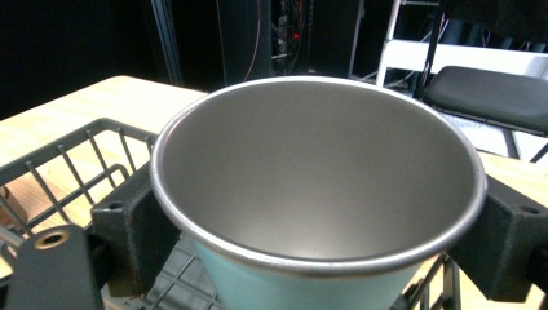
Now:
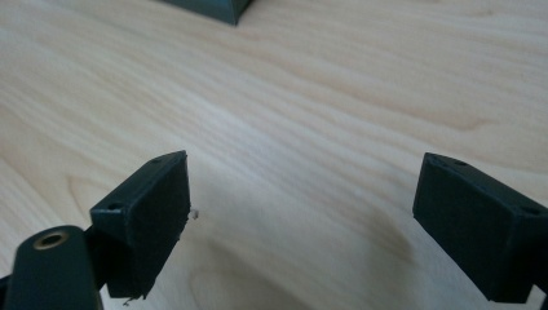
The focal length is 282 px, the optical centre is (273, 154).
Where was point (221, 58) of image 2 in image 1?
out of view
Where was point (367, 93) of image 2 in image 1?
out of view
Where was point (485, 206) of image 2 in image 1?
on the gripper
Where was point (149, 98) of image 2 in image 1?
out of view
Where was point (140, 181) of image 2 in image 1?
on the gripper
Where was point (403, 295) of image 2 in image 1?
out of view
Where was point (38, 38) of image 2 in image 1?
out of view
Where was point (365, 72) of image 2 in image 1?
out of view
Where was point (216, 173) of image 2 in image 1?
out of view
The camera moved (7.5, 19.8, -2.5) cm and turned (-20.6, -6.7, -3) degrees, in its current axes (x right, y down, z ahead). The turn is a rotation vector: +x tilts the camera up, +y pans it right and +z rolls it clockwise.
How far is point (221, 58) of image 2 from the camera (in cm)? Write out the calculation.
Same point in image 1: out of view, so can't triangulate
Estimated depth: about 17.0 cm
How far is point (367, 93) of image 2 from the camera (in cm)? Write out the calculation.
Same point in image 1: out of view, so can't triangulate
Estimated depth: about 14.9 cm
